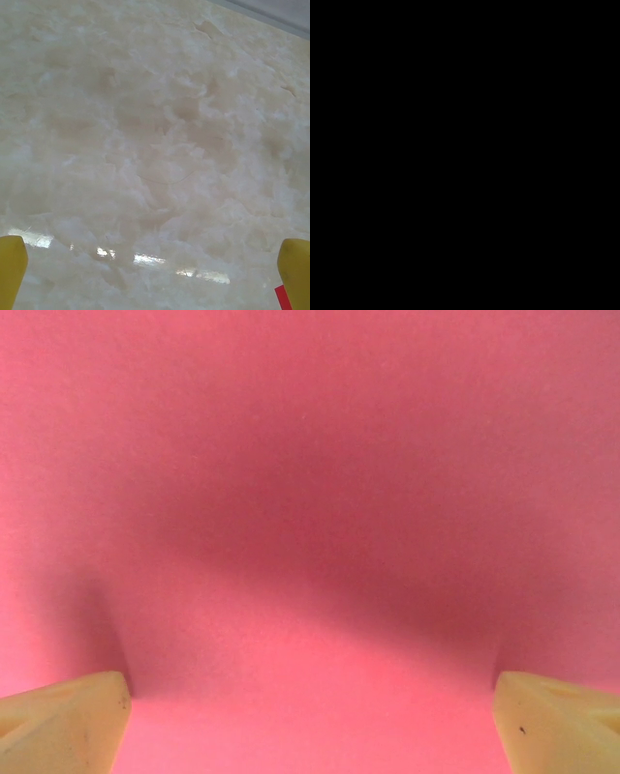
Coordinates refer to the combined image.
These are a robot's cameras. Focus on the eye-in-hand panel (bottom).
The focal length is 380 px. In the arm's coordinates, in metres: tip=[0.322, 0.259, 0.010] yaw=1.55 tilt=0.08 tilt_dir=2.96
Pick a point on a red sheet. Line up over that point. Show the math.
Red sheet: pixel (310, 503)
Where the gripper would land: (312, 683)
Error right in the image ≈ 0.000 m
Error up in the image ≈ 0.046 m
Image right, in the arm's axes = (cos(yaw), sin(yaw)) = (cos(1.55), sin(1.55)) = (0.021, 1.000)
Image up, in the arm's axes = (-sin(yaw), cos(yaw)) = (-1.000, 0.021)
Move = error right · image right + error up · image up = 0.000 · (0.021, 1.000) + 0.046 · (-1.000, 0.021) = (-0.046, 0.001) m
Target = tip + move = (0.322, 0.259) + (-0.046, 0.001) = (0.276, 0.260) m
Distance to move = √((-0.046)² + 0.001²) = 0.046 m
Lined up to begin with (within 0.02 m)? 0.046 ≥ 0.02, so no
